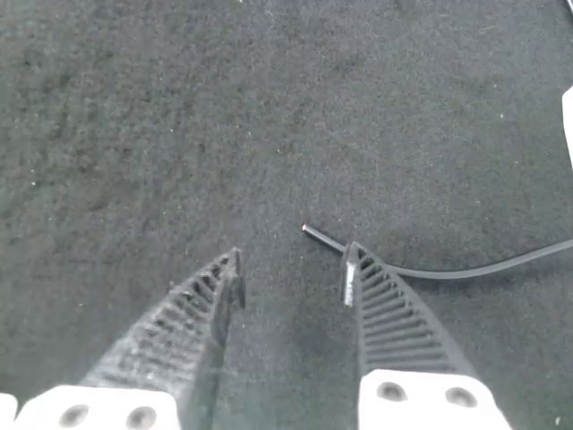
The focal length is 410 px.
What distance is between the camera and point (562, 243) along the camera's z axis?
16.0cm

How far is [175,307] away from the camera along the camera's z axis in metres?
0.101

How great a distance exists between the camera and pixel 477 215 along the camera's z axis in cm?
16.3

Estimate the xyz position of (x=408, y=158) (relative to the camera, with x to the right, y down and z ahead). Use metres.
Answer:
(0.052, -0.021, 0.168)

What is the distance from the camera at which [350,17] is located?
18.2cm

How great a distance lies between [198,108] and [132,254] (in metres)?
0.066

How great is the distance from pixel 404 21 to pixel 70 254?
0.561 ft

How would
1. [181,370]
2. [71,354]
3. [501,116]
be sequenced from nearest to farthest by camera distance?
1. [181,370]
2. [71,354]
3. [501,116]

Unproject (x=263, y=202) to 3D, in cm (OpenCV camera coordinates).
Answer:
(-0.7, -0.3, 16.3)

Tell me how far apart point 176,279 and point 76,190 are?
5.5 centimetres

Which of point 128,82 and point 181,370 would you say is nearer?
point 181,370

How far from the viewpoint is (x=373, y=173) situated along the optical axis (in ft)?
0.545

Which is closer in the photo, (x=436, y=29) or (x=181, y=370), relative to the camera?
(x=181, y=370)

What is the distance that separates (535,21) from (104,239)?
208 millimetres

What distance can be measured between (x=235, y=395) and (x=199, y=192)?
0.078 metres

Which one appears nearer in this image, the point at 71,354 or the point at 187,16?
the point at 71,354

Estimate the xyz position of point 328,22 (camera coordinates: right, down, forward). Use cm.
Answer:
(2.1, -8.3, 18.1)

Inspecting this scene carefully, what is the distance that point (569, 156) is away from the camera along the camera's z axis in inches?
6.66

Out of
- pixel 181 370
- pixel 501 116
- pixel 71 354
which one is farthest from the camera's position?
pixel 501 116

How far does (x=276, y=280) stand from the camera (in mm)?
156

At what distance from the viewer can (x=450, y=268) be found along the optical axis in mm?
158

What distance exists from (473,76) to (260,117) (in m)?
0.094

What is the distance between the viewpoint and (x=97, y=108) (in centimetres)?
17.1
